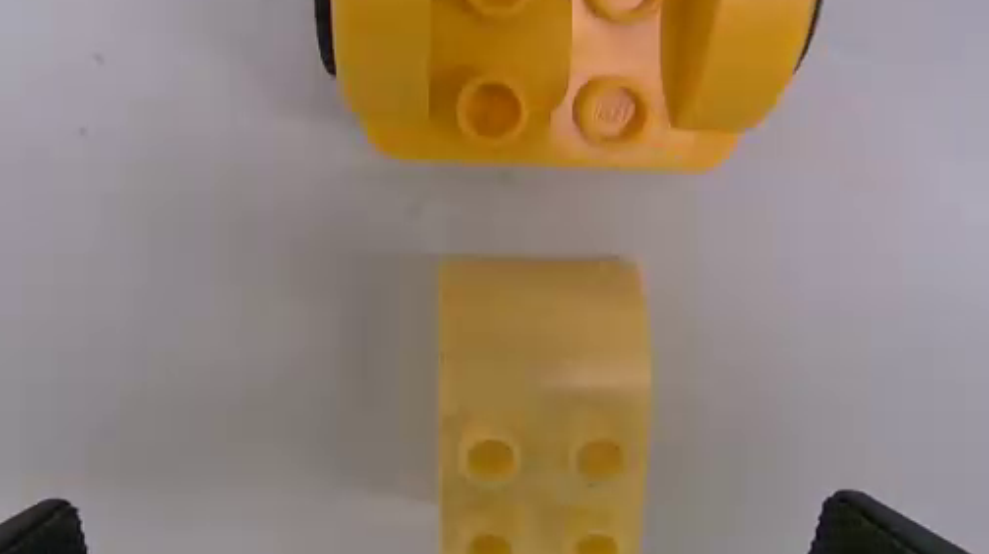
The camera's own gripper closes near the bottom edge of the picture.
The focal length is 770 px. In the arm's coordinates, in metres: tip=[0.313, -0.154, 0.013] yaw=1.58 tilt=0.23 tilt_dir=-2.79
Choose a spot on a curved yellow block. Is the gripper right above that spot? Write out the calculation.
Curved yellow block: pixel (547, 411)
Going straight down, the gripper lands at: (460, 464)
Error right in the picture ≈ 0.013 m
Error up in the picture ≈ 0.008 m
Picture right, in the arm's axes = (cos(yaw), sin(yaw)) = (cos(1.58), sin(1.58)) = (-0.009, 1.000)
Picture up, in the arm's axes = (-sin(yaw), cos(yaw)) = (-1.000, -0.009)
Move = error right * picture right + error up * picture up = 0.013 * (-0.009, 1.000) + 0.008 * (-1.000, -0.009) = (-0.008, 0.013) m
New position = tip + move = (0.313, -0.154) + (-0.008, 0.013) = (0.305, -0.141) m
Length of the move = sqrt((-0.008)^2 + 0.013^2) = 0.015 m
Lined up (within 0.02 m)? 0.015 < 0.02, so yes
